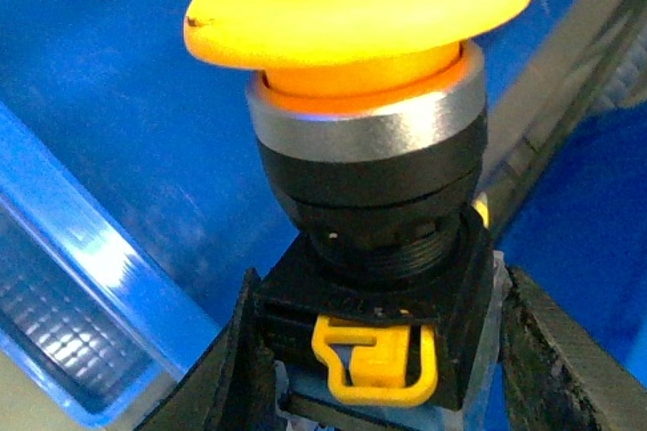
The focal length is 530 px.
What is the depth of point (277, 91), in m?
0.068
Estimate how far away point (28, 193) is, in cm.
15.1
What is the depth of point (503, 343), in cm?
8.5
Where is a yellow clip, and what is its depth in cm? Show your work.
Position in the image: (381, 347)
Opposite edges: (318, 358), (437, 370)
Span in the image = √((437 - 318)² + (370 - 358)²) = 120 px
Actual span ≈ 1.6 cm
Depth = focal length × actual span / span in the image = 530 × 1.6 / 120 = 7.1 cm
